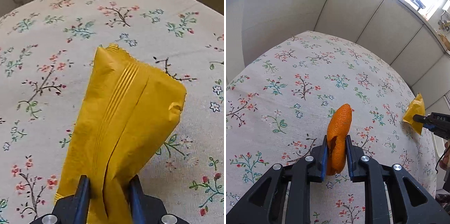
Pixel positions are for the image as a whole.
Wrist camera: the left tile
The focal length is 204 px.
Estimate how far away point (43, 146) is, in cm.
17.9
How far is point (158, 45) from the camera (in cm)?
18.7
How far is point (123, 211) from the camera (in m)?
0.11
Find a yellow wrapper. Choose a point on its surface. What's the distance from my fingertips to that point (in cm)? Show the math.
Where the fingertips would meet: pixel (110, 188), depth ≈ 12.9 cm
Yellow wrapper: pixel (123, 119), depth ≈ 10.2 cm
Forward = object depth - fingertip depth = 10.2 - 12.9 = -2.7 cm
Right of the fingertips ≈ 0.6 cm
Down from the fingertips ≈ -4.3 cm
Straight-line distance = sqrt(forward^2 + right^2 + down^2) = sqrt((-2.7)^2 + 0.6^2 + (-4.3)^2) = 5.1 cm
